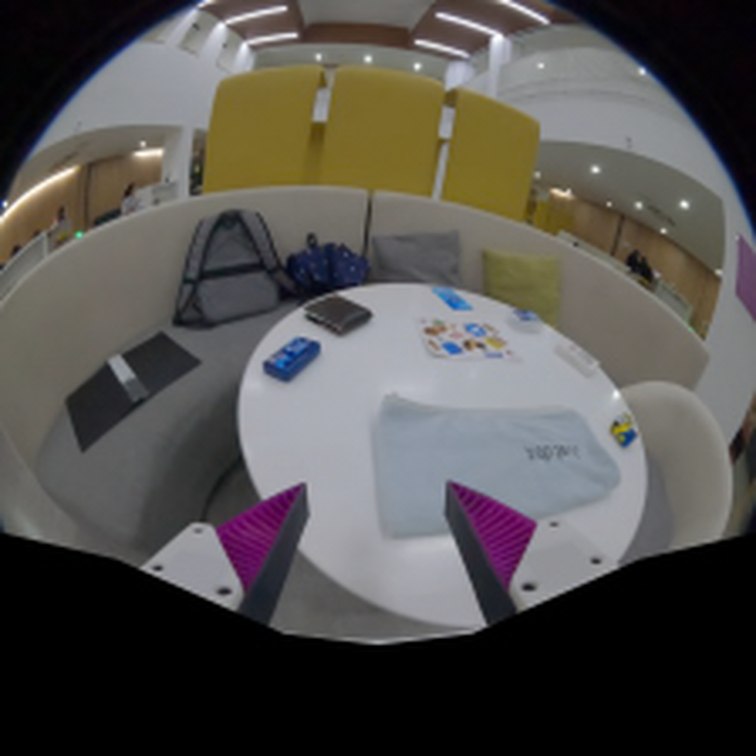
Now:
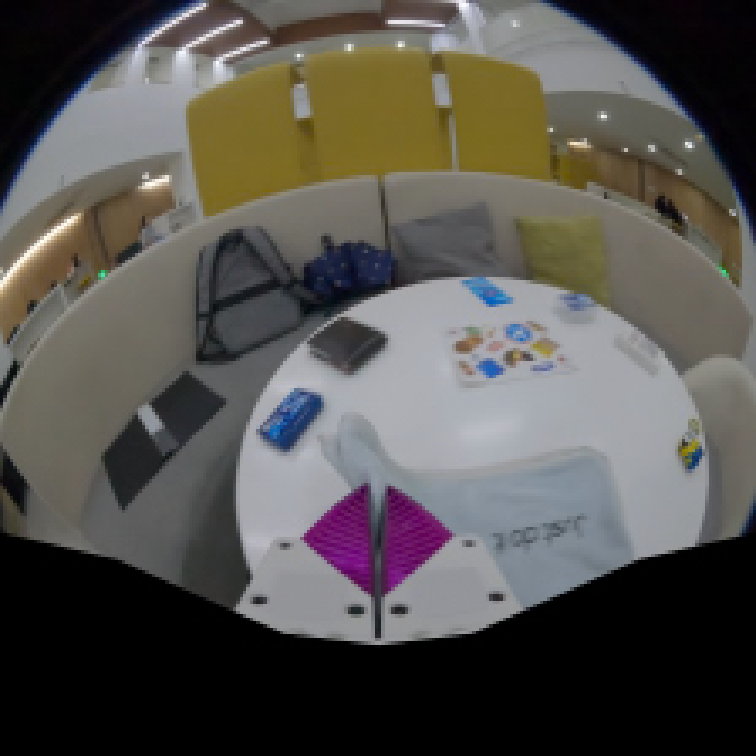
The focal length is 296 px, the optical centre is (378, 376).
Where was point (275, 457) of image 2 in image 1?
[278, 384]
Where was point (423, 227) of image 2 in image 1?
[400, 243]
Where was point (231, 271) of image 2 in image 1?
[223, 246]
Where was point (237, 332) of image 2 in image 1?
[218, 303]
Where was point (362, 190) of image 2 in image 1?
[352, 200]
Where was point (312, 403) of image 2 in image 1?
[312, 348]
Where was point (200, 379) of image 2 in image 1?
[176, 340]
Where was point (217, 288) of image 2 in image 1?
[207, 259]
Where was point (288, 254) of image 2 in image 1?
[277, 243]
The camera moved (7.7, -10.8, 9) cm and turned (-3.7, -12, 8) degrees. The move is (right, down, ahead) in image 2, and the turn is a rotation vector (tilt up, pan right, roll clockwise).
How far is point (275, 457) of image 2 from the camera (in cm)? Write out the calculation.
Same point in image 1: (278, 384)
Lens distortion: too large to triangulate
Depth ≈ 37.0 cm
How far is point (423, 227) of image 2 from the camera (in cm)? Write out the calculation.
Same point in image 1: (400, 243)
Lens distortion: too large to triangulate
Depth ≈ 106.0 cm
